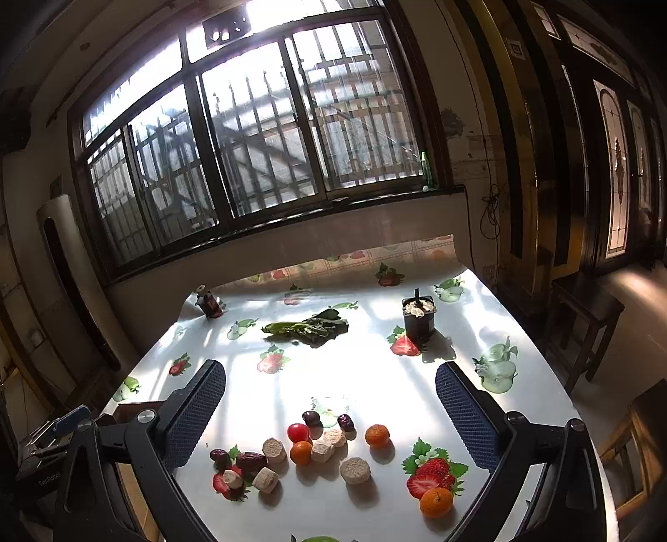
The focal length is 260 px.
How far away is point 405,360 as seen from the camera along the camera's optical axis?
400 millimetres

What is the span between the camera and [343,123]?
1158 mm

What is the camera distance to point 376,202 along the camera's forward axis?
4.031ft

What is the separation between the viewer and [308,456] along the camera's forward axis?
266 millimetres

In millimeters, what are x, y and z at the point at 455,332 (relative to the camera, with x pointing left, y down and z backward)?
(-230, 81, -423)

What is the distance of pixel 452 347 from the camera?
1.291 feet

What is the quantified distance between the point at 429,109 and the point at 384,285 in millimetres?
1021

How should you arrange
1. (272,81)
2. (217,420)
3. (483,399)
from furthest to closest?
(272,81) > (217,420) > (483,399)

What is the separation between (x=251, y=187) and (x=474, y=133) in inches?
51.05

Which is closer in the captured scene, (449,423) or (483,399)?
(483,399)

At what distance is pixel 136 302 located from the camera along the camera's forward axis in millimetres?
1571

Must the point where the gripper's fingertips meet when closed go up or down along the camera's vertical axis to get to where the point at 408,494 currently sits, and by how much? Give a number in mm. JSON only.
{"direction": "down", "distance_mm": 192}

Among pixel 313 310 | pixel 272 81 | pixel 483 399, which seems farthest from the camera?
pixel 272 81

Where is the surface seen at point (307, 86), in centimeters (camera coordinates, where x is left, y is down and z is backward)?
(11.9, -108.5, -106.1)

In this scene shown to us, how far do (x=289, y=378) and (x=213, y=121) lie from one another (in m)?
1.51

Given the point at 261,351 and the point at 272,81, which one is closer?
the point at 261,351

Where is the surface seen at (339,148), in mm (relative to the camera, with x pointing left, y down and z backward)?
(-53, -745, -1226)

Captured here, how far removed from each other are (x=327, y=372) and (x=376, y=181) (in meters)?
1.16

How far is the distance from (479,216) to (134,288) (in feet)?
7.71

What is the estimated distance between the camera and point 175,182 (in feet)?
4.43

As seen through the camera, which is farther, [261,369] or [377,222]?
[377,222]

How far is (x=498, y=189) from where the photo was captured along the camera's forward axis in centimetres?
110.4

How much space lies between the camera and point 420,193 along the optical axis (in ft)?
3.89

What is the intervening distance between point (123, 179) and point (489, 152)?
2.39m

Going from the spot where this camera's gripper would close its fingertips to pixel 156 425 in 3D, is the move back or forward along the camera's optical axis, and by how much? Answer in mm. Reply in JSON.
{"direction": "back", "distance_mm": 70}

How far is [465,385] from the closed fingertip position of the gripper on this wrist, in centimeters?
6.9

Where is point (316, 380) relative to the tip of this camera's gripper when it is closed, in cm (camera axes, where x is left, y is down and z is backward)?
(2.3, 12.0, -28.4)
